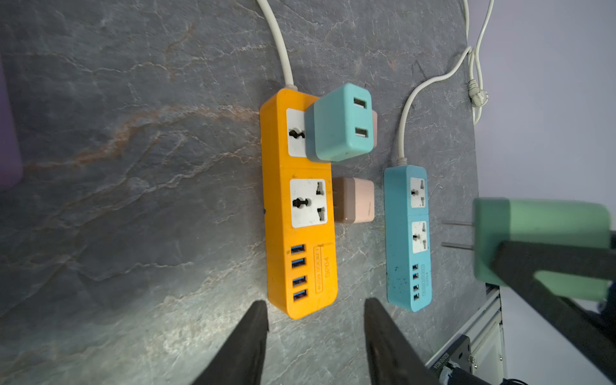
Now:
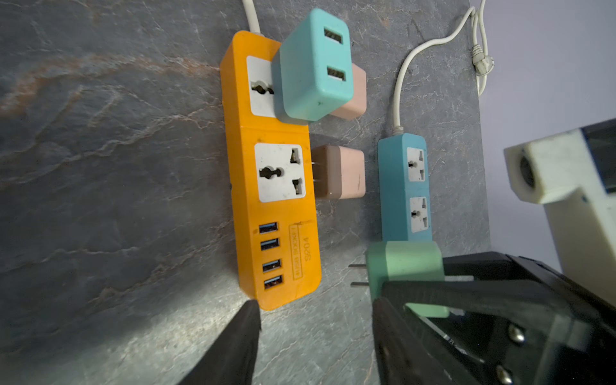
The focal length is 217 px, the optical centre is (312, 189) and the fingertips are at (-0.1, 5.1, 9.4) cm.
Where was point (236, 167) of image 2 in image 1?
[274, 199]
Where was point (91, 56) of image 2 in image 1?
[166, 108]
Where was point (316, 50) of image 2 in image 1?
[348, 116]
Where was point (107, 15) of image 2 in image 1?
[179, 75]
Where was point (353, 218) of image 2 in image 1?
[361, 238]
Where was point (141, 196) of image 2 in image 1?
[197, 219]
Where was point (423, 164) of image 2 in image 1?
[423, 192]
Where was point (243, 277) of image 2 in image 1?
[274, 290]
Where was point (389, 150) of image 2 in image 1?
[394, 179]
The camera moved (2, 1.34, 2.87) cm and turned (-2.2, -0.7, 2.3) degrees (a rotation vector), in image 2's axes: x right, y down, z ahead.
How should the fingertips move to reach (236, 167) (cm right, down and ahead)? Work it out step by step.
Match in image 1: (274, 199)
Lens distortion: small
Without the rotation = (274, 199) rotated by (2.2, 0.7, -2.3) degrees = (277, 192)
Parallax in x = 277 - 236 = 41 px
Pixels from centre = 277 - 312 = -35 px
Depth = (focal length * move right - pixels from centre * move ahead) / parallax = (217 * 2 - (-35) * 2.87) / 41 = (434 - (-100.45)) / 41 = 534.45 / 41 = 13.0 cm
Right of the camera = (x - centre x) * depth / focal length = (236 - 312) * 13.0 / 217 = -4.6 cm
Down from the camera = (y - centre y) * depth / focal length = (167 - 189) * 13.0 / 217 = -1.3 cm
From the fingertips = (right, down, depth) - fingertips = (-4.6, -1.3, 13.0) - (-0.1, 5.1, 9.4) = (-4.5, -6.4, 3.6) cm
Between the fingers? no
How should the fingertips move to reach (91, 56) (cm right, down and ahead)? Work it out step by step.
Match in image 1: (166, 108)
Lens distortion: small
Without the rotation = (166, 108) rotated by (2.2, 0.7, -2.3) degrees = (164, 105)
Parallax in x = 164 - 91 = 73 px
Pixels from centre = 164 - 312 = -148 px
Depth = (focal length * move right - pixels from centre * move ahead) / parallax = (217 * 2 - (-148) * 2.87) / 73 = (434 - (-424.76)) / 73 = 858.76 / 73 = 11.8 cm
Right of the camera ≈ -12.1 cm
Down from the camera ≈ -6.8 cm
From the fingertips = (right, down, depth) - fingertips = (-12.1, -6.8, 11.8) - (-0.1, 5.1, 9.4) = (-12.0, -11.9, 2.4) cm
Between the fingers? no
